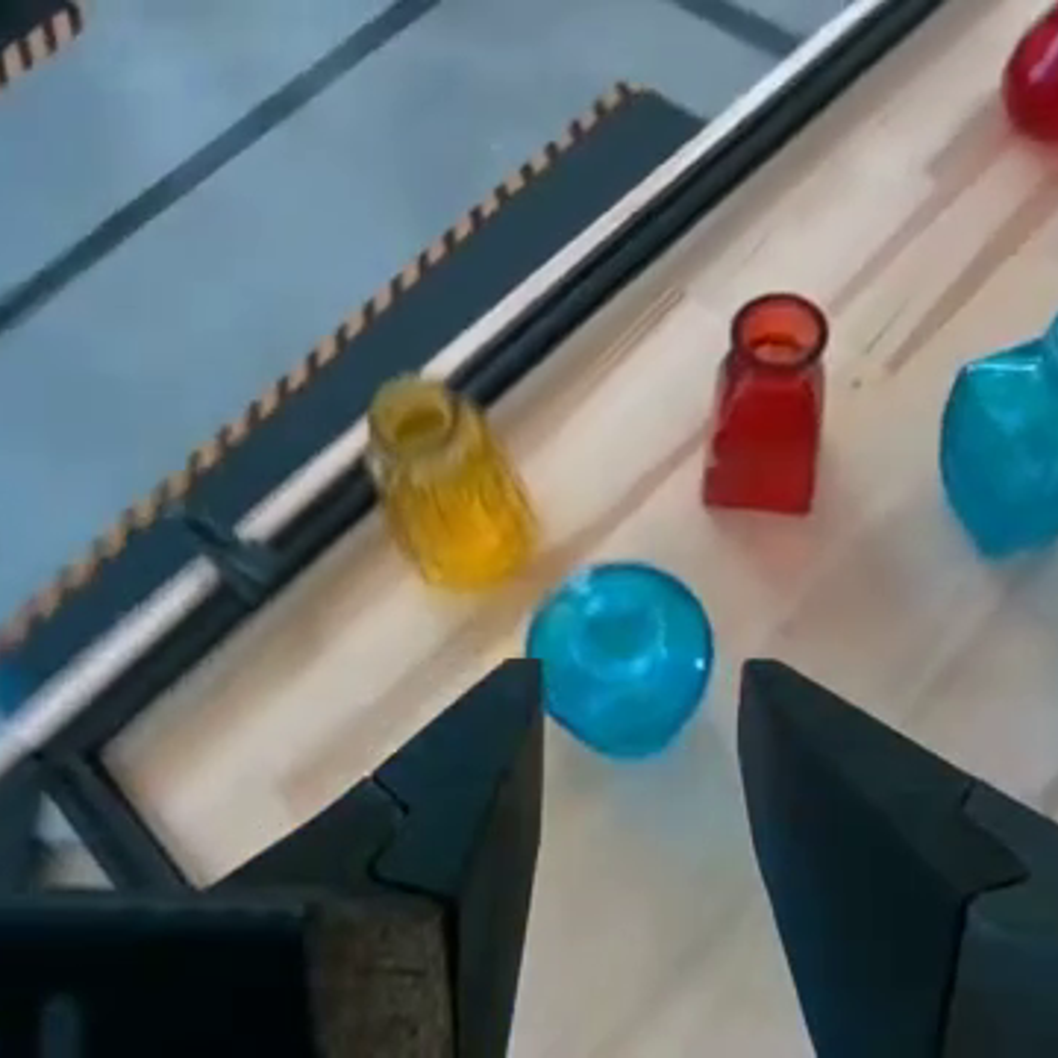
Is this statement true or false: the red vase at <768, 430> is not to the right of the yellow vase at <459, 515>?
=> False
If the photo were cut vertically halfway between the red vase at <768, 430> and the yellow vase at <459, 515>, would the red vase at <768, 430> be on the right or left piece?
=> Right
